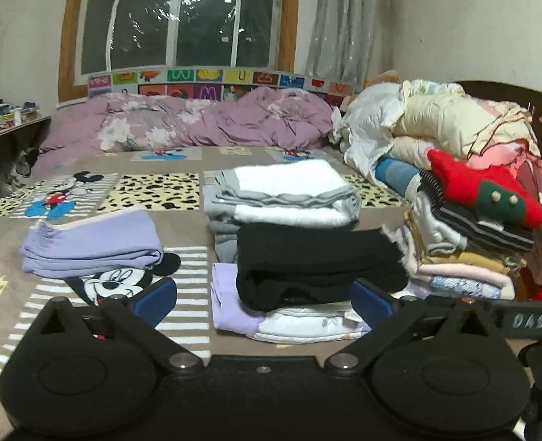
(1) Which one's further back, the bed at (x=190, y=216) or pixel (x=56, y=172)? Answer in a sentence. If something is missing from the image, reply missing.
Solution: As for the bed at (x=190, y=216) and pixel (x=56, y=172), the farther away is pixel (x=56, y=172).
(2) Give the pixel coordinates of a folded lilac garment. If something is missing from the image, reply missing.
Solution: (x=92, y=244)
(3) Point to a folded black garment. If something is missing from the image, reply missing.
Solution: (x=318, y=262)
